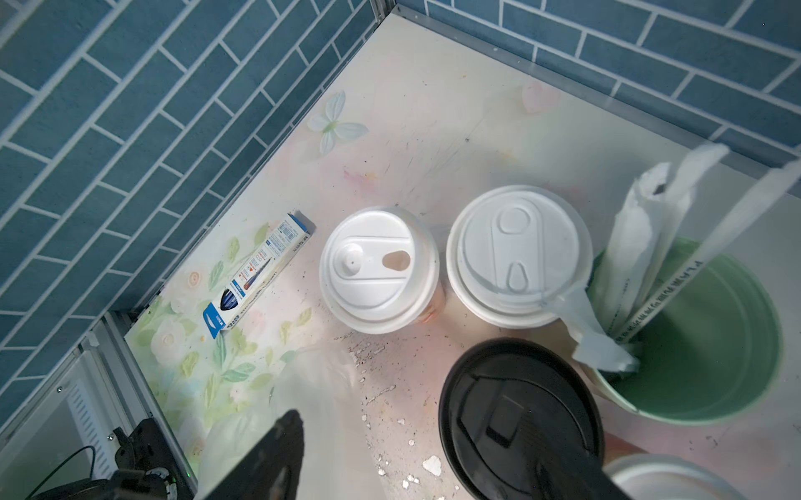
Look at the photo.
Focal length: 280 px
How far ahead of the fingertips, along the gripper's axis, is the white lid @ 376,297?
10.0 centimetres.

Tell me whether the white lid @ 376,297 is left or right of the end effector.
Left.

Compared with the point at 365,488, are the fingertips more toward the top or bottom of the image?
Top.

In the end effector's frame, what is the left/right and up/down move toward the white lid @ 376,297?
Left: 2.0 centimetres / down: 2.1 centimetres.

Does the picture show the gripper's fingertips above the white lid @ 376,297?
No.

